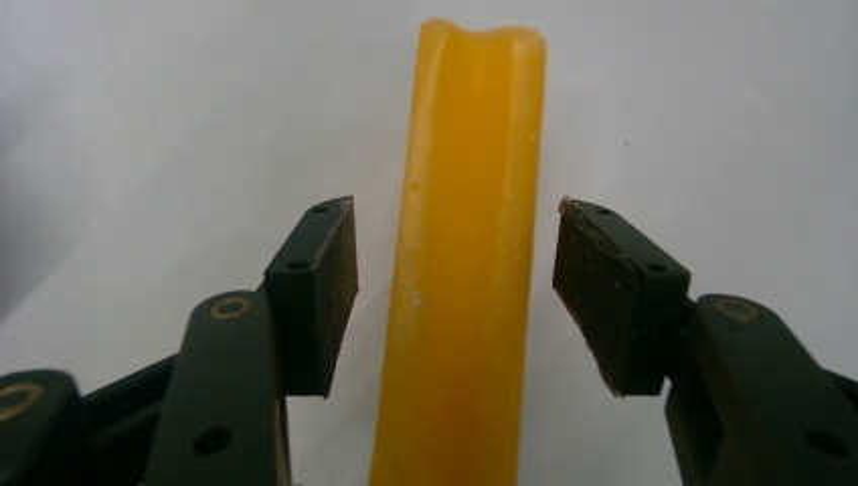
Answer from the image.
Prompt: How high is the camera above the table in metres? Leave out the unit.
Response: 0.156

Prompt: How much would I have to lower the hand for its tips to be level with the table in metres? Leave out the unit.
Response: 0.050

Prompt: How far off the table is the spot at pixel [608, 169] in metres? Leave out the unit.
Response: 0.000

